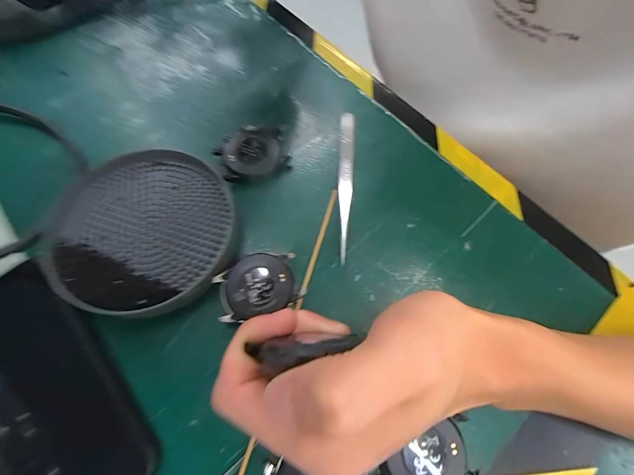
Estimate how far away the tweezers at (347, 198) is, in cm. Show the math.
Edge pixels: (347, 112), (342, 265)
True size across the view ≈ 11.2 cm
Size in the image = sqrt((347 - 342)^2 + (265 - 112)^2) = 153 px
Focal length ≈ 300 px
Distance from the camera = focal length * true size / size in the image = 300 * 11.2 / 153 = 22.0 cm
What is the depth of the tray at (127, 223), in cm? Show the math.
Edge pixels: (44, 237), (239, 235)
True size across the view ≈ 12.9 cm
Size in the image = sqrt((239 - 44)^2 + (237 - 235)^2) = 195 px
Distance from the camera = focal length * true size / size in the image = 300 * 12.9 / 195 = 19.8 cm
